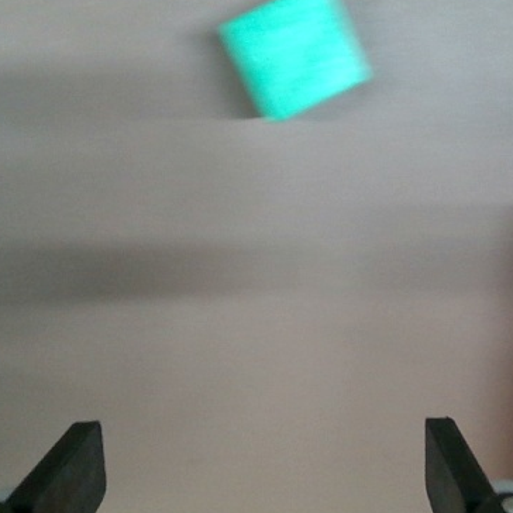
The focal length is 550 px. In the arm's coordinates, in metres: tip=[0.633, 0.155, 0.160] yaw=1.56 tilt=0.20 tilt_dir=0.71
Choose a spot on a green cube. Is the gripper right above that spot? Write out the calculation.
Green cube: pixel (295, 51)
Spot straight below the gripper: (243, 260)
Gap right in the picture: about 0.024 m
Gap up in the picture: about 0.112 m
Picture right, in the arm's axes = (cos(yaw), sin(yaw)) = (cos(1.56), sin(1.56)) = (0.011, 1.000)
Picture up, in the arm's axes = (-sin(yaw), cos(yaw)) = (-1.000, 0.011)
Move = gap right * picture right + gap up * picture up = 0.024 * (0.011, 1.000) + 0.112 * (-1.000, 0.011) = (-0.112, 0.025) m
Target = tip + move = (0.633, 0.155) + (-0.112, 0.025) = (0.521, 0.180) m
Distance to move = sqrt((-0.112)^2 + 0.025^2) = 0.115 m
Lined up (within 0.02 m)? 0.115 >= 0.02, so no
